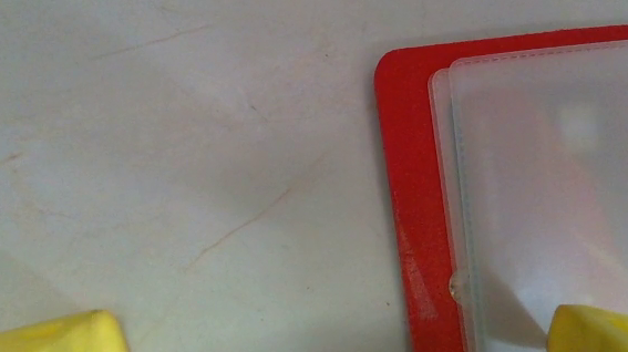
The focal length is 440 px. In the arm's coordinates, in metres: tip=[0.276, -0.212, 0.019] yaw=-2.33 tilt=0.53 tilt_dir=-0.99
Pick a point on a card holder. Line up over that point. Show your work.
Card holder: pixel (410, 235)
Spot straight below the gripper: (326, 324)
Offset right in the image ~ 0.019 m
Offset up in the image ~ 0.019 m
Image right, in the arm's axes = (cos(yaw), sin(yaw)) = (cos(-2.33), sin(-2.33)) = (-0.688, -0.725)
Image up, in the arm's axes = (-sin(yaw), cos(yaw)) = (0.725, -0.688)
Move = offset right * image right + offset up * image up = 0.019 * (-0.688, -0.725) + 0.019 * (0.725, -0.688) = (0.001, -0.027) m
Target = tip + move = (0.276, -0.212) + (0.001, -0.027) = (0.277, -0.239) m
Length of the move = sqrt(0.001**2 + (-0.027)**2) = 0.027 m
Lined up to begin with (within 0.02 m)? 0.027 >= 0.02, so no
